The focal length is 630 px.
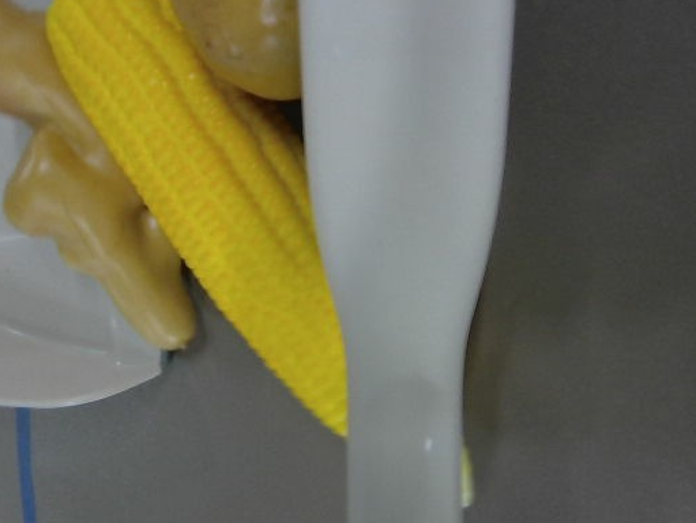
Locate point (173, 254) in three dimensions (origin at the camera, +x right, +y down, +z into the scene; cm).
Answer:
(-5.9, -0.3, 21.3)

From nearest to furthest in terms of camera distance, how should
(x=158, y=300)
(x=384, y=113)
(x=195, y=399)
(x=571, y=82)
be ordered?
(x=384, y=113) < (x=571, y=82) < (x=158, y=300) < (x=195, y=399)

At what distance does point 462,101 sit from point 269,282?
2.96 inches

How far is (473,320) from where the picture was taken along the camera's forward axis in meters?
0.185

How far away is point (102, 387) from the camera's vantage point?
0.822 ft

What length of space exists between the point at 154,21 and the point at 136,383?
0.142 m

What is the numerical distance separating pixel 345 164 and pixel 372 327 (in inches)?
1.32

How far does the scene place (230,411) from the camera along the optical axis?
237 mm

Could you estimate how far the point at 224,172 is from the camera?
16.8 centimetres

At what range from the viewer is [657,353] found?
16.3 centimetres

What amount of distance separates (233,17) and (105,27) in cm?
5.0

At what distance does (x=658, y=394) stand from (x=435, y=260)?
0.272 feet

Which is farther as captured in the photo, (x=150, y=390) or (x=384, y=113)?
(x=150, y=390)

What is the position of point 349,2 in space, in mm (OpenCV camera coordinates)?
(0, -48, 115)

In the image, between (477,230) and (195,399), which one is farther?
(195,399)

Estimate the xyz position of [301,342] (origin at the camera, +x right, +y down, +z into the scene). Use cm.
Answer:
(-1.2, 2.1, 16.7)

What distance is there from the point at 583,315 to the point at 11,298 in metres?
0.242

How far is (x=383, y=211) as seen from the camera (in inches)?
4.81

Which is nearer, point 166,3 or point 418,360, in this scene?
point 418,360

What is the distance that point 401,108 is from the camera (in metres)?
0.117

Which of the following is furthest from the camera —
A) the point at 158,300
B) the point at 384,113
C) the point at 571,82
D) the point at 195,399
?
the point at 195,399

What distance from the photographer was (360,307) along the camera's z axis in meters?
0.128

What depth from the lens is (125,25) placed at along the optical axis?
17.0 centimetres
